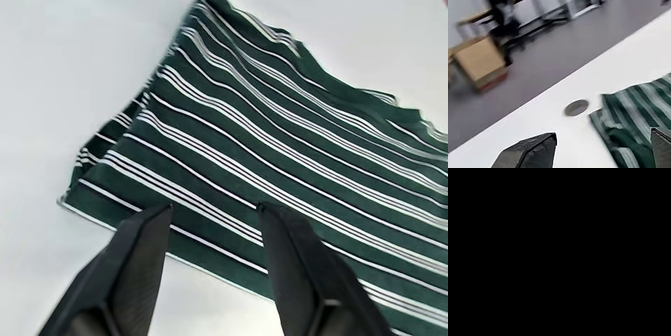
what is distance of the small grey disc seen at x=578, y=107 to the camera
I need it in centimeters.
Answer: 41.4cm
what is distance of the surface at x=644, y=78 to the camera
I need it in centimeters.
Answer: 40.7cm
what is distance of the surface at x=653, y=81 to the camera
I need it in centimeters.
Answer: 38.3cm
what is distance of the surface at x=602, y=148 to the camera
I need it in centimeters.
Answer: 29.7cm
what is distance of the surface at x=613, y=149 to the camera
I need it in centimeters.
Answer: 28.5cm
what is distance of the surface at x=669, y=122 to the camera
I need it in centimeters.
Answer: 28.6cm
